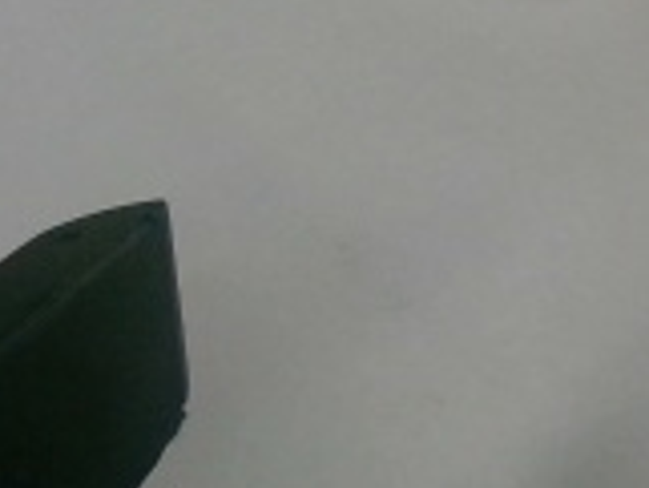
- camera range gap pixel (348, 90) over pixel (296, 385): 5.2 centimeters
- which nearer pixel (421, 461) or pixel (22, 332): Pixel (22, 332)
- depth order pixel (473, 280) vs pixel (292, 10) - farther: Pixel (292, 10)
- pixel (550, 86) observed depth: 23.5 centimeters
